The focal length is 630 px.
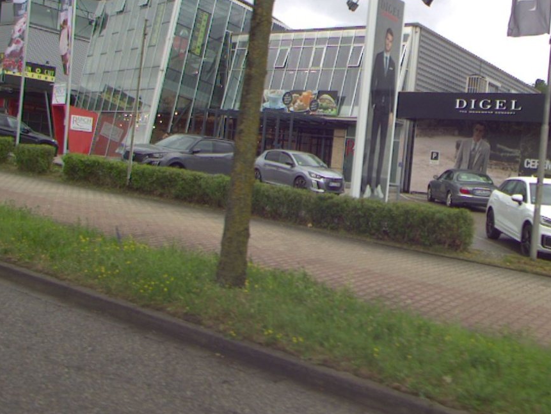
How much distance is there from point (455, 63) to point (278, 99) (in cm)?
992

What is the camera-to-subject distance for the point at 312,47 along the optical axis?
3400 centimetres

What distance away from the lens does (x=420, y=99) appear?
2639cm

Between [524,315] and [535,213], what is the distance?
394 cm

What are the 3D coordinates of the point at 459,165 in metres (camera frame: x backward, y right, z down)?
(-26.76, 8.02, -1.74)

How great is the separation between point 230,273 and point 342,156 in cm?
2697

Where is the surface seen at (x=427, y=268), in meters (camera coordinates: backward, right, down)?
(-9.68, 2.38, 0.93)

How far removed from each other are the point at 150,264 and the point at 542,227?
7.63 metres

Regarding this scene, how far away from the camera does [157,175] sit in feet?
52.8

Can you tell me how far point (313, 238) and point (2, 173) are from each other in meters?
11.6

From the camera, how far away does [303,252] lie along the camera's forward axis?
10.3m

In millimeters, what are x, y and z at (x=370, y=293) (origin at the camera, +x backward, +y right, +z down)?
(-7657, 1165, 1013)

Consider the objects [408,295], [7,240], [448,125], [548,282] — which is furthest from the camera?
[448,125]

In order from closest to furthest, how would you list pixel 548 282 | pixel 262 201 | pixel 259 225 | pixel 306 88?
pixel 548 282, pixel 259 225, pixel 262 201, pixel 306 88

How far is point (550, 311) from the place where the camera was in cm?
746

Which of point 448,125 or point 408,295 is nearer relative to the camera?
point 408,295

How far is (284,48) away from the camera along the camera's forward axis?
1389 inches

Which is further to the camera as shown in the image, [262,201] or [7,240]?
[262,201]

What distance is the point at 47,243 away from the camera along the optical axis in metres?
8.29

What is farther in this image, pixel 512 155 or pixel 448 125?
pixel 448 125

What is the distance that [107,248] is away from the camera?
26.5 ft

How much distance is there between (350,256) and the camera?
33.8 ft

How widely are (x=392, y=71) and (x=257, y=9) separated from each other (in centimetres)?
830
